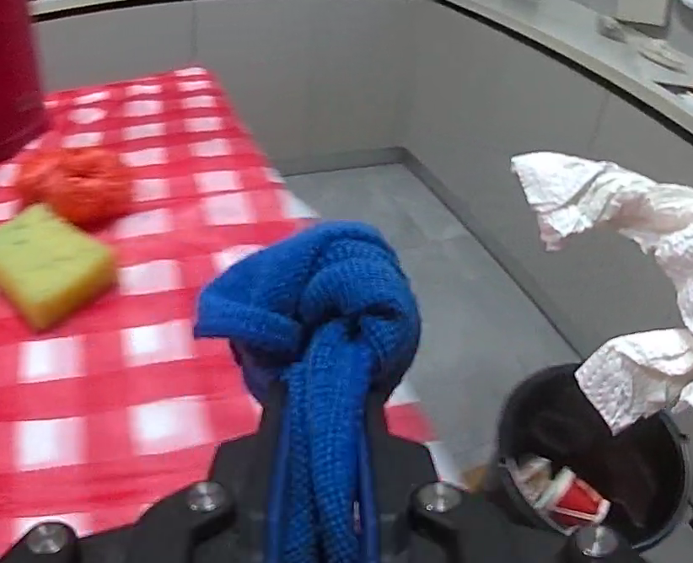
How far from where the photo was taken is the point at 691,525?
1048 millimetres

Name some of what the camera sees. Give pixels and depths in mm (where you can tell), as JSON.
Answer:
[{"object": "knotted blue cloth", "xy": [319, 318], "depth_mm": 113}, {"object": "orange net ball", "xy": [79, 185]}, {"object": "round black trash bin", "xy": [593, 469], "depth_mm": 609}, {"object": "yellow sponge", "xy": [45, 263], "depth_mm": 281}]

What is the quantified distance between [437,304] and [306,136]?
2.791 feet

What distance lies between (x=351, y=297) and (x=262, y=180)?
0.32m

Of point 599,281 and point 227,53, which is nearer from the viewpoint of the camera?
point 599,281

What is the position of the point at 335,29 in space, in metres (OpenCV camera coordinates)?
(-0.030, -0.894, 1.684)

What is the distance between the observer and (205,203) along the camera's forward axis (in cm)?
36.7

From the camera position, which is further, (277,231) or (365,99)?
(365,99)

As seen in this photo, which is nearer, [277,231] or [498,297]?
[277,231]

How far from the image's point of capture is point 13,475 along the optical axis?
0.20 m

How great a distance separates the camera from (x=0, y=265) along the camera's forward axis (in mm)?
275

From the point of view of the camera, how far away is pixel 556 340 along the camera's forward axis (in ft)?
5.00

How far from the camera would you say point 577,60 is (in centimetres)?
118.1

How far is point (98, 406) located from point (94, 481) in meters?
0.04

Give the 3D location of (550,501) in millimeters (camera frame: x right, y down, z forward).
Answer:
(260, 278, 575)

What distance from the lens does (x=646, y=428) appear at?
528 mm

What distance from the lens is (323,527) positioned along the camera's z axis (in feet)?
0.29

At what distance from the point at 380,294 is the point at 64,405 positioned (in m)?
0.20
